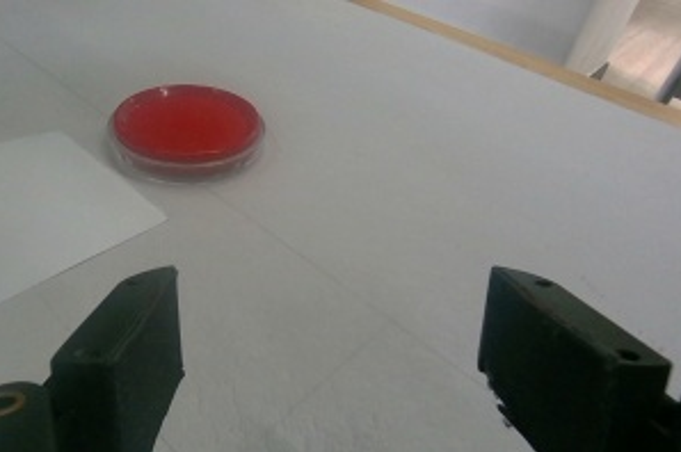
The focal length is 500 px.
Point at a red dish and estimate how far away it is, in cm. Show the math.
Pixel: (188, 126)
Opposite edges: (110, 130), (263, 130)
Size in pixels = 263 - 110 = 153 px
True size: about 7.6 cm
Distance from the camera = focal length * true size / size in pixels = 500 * 7.6 / 153 = 24.8 cm
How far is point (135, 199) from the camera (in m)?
0.228
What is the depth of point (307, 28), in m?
0.403
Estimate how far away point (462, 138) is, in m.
0.299
